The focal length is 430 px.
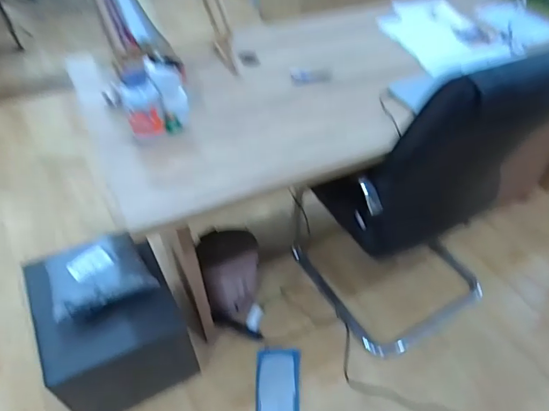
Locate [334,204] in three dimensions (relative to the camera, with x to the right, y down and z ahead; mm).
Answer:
(201, 1, 1384)

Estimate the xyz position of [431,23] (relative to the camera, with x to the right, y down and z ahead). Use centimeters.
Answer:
(61.1, -69.5, 163.0)

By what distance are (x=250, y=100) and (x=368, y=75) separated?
1.247 feet

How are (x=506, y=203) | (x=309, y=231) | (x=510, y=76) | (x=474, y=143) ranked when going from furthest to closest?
1. (x=506, y=203)
2. (x=309, y=231)
3. (x=474, y=143)
4. (x=510, y=76)

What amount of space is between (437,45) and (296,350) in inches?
45.58

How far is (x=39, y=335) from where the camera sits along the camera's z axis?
3.694 feet

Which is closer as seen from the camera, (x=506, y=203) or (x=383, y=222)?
(x=383, y=222)

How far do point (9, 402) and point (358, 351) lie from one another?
3.638 ft

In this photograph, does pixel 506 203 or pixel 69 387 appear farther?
pixel 506 203

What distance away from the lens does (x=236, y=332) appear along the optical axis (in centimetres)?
147.6

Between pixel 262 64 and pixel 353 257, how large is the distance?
0.748 metres

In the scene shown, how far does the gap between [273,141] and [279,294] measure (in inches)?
23.17

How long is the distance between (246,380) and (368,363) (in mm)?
423

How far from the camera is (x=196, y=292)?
1.297m

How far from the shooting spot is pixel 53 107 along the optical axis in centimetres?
218.7

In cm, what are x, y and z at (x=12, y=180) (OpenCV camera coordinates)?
(-117.1, -10.5, 207.8)

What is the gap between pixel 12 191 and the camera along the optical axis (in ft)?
6.672

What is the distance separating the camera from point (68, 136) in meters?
2.193

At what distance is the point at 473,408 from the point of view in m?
1.293

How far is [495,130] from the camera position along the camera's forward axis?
2.799 ft

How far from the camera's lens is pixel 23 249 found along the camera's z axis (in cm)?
178.6

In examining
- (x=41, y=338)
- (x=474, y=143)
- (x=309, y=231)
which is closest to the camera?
(x=474, y=143)

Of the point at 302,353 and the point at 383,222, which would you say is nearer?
the point at 383,222
